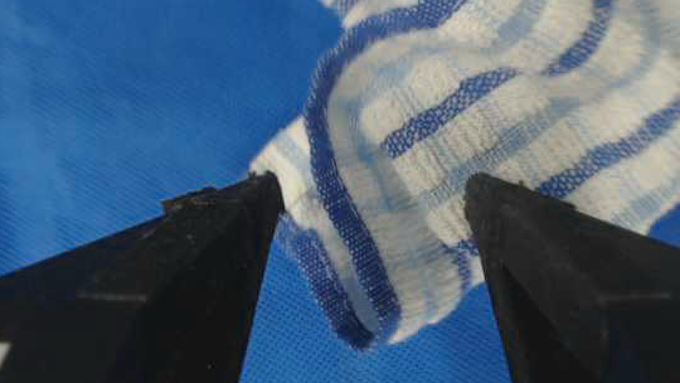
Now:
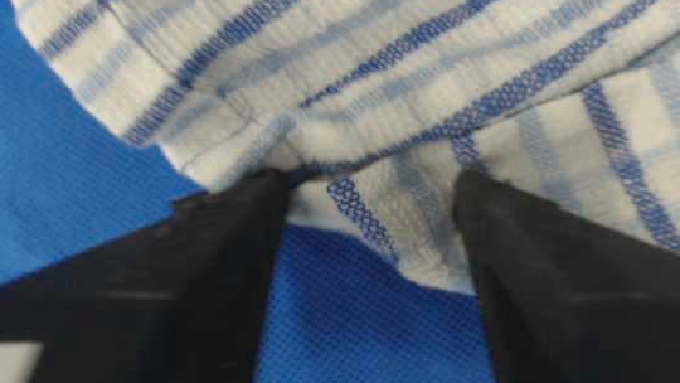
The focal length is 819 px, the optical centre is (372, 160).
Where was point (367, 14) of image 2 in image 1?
out of view
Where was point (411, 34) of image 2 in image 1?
out of view
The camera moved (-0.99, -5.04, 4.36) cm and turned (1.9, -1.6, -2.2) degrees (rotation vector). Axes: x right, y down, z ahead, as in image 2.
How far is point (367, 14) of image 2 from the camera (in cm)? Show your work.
In image 1: out of view, so can't triangulate
Depth by eye ≈ 16.9 cm
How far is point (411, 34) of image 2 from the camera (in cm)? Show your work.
In image 1: out of view, so can't triangulate
Depth by eye ≈ 16.9 cm
